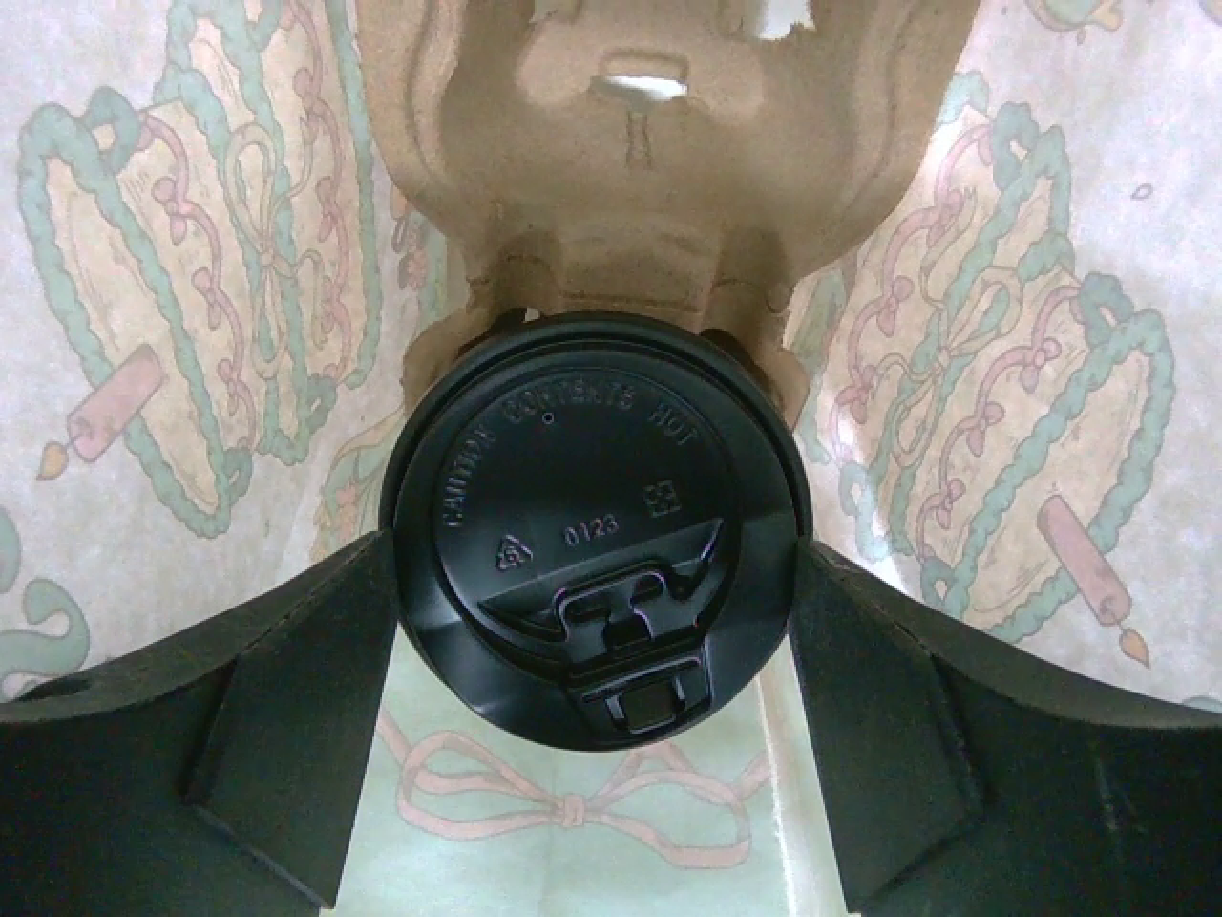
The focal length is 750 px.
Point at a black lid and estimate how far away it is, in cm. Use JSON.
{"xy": [596, 501], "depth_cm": 13.7}
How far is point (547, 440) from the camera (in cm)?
13.5
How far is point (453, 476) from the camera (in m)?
0.137
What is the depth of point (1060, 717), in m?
0.060
